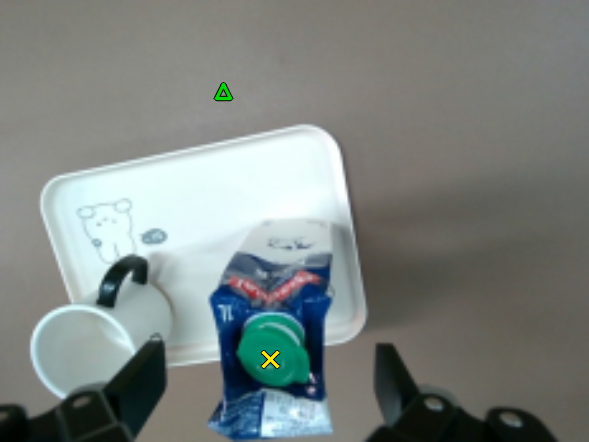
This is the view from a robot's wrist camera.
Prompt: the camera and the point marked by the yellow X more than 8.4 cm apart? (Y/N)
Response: Y.

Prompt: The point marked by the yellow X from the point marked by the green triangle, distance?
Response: Around 26.1 cm.

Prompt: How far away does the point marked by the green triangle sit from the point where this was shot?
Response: Around 33.9 cm.

